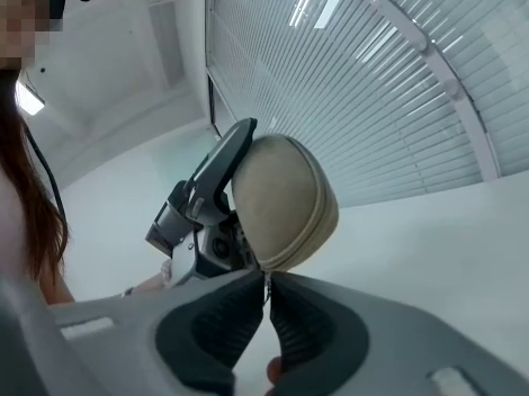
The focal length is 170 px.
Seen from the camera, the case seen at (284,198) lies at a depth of 11.1 cm.
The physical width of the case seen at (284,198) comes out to 6.9 cm.
